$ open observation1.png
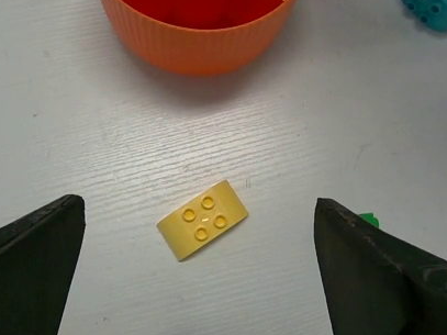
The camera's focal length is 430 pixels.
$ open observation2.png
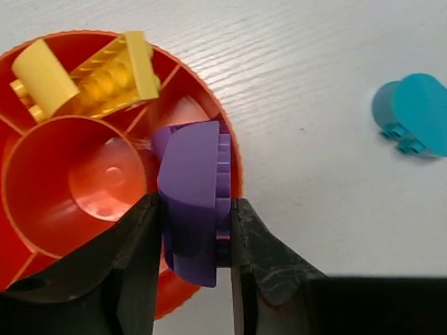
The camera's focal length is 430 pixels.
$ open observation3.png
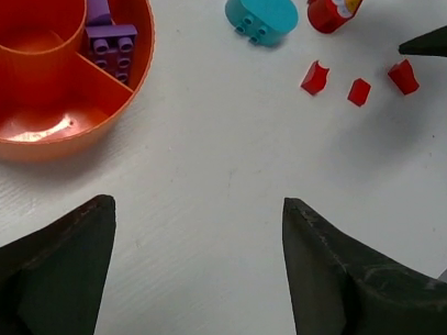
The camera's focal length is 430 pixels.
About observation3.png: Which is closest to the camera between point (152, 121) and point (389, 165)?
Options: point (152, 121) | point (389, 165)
point (152, 121)
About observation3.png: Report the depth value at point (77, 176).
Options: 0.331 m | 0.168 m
0.331 m
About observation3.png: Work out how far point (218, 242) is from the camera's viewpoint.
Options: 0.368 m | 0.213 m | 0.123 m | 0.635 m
0.368 m
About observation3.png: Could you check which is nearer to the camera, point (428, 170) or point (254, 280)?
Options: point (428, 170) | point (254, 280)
point (254, 280)
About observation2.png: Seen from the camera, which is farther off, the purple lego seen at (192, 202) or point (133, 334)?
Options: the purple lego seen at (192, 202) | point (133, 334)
the purple lego seen at (192, 202)
